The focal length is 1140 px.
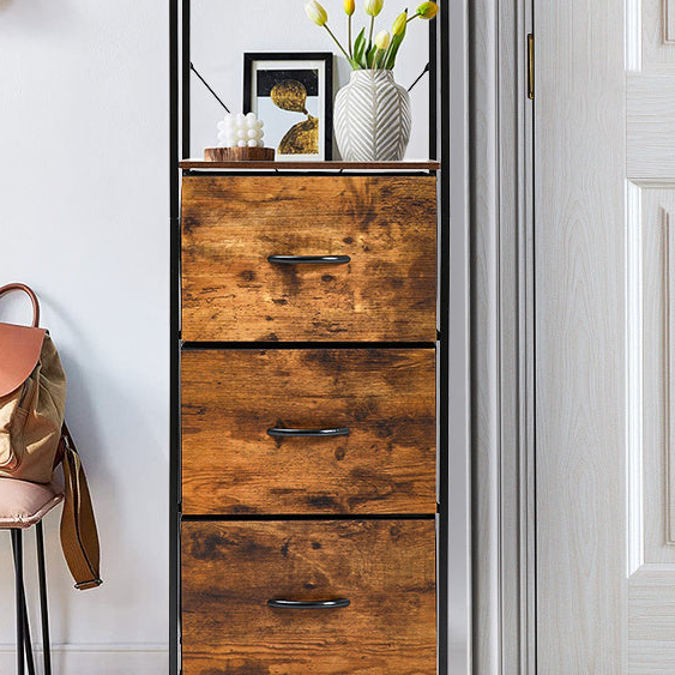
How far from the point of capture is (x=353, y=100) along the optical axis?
1814 mm

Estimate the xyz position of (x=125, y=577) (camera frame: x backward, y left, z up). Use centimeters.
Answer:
(-213, 39, -44)

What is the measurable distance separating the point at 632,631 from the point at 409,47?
114 cm

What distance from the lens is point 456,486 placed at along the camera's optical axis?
82.8 inches

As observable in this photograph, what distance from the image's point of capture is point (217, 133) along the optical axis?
200 centimetres

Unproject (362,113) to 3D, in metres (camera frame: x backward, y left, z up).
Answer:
(-1.81, -0.04, 0.36)

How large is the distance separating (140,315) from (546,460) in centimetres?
79

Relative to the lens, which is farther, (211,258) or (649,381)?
(649,381)

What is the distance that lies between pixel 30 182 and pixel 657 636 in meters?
1.41

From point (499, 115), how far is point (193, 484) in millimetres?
857

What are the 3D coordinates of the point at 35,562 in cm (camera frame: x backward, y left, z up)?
(-213, 56, -42)

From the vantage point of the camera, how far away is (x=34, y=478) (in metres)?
1.94

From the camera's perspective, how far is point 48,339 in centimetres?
204

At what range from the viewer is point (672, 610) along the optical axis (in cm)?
210

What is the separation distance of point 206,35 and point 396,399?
2.57ft

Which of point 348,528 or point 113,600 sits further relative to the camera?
point 113,600

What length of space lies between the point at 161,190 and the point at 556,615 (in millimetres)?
1063

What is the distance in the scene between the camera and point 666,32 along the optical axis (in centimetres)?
205

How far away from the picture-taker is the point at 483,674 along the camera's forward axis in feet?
6.87

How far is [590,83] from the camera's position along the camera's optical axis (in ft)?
6.75
